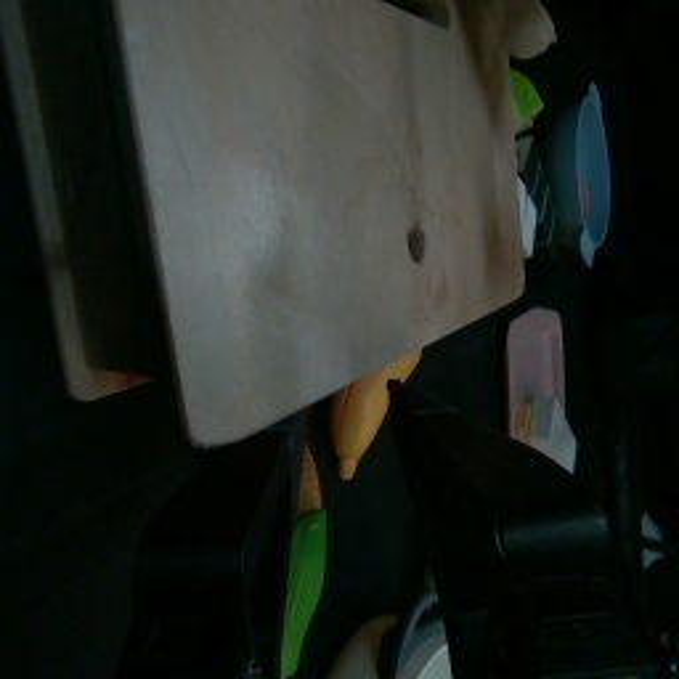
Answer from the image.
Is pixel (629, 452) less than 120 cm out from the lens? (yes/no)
Yes
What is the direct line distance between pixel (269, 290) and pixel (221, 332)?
Around 1.2 cm, point to point.
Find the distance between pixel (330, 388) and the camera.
About 9.0 cm.
